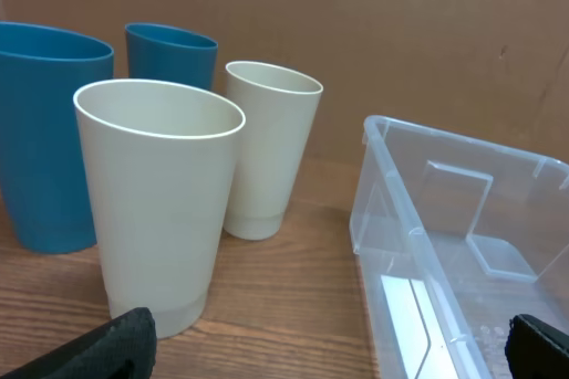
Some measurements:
(1) How much reach is still needed along the approach axis to get level with the blue cup @ (41,61)?
Solution: 16.5 cm
(2) What distance along the pointing axis separates the jaws from the container @ (492,233)?
Solution: 34.9 cm
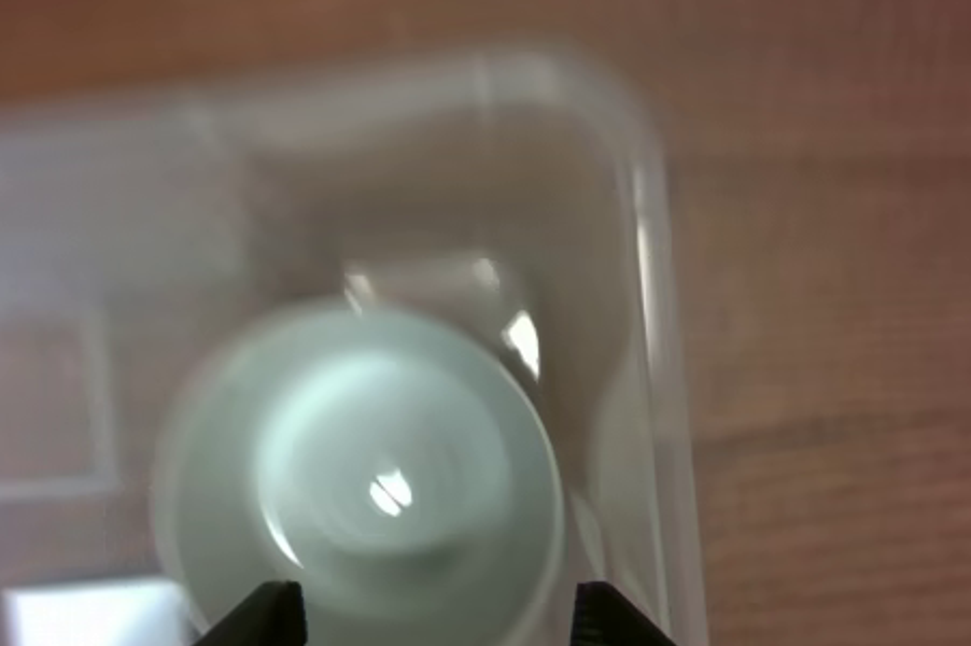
(3) How much reach is still needed along the approach axis to get level with the container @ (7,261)?
Solution: 20.5 cm
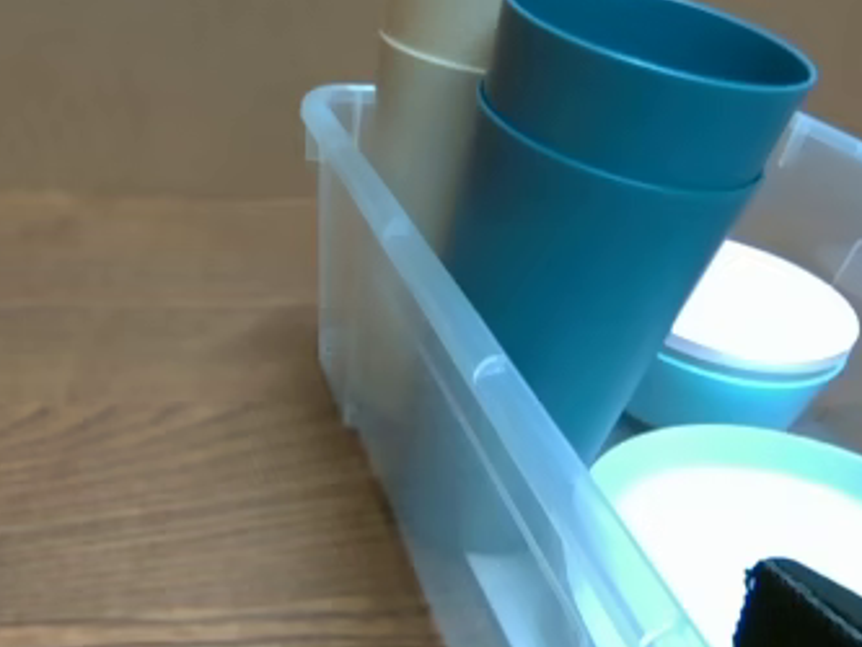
(4) How much reach is still needed along the approach axis to get level with the blue cup @ (638,81)?
Solution: 14.2 cm
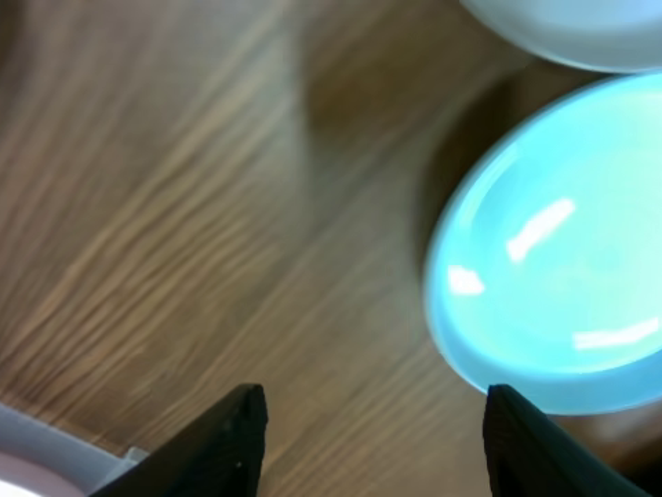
(5) How much reach is still needed along the approach axis to get level with the white plate @ (621,253)?
Solution: 13.6 cm
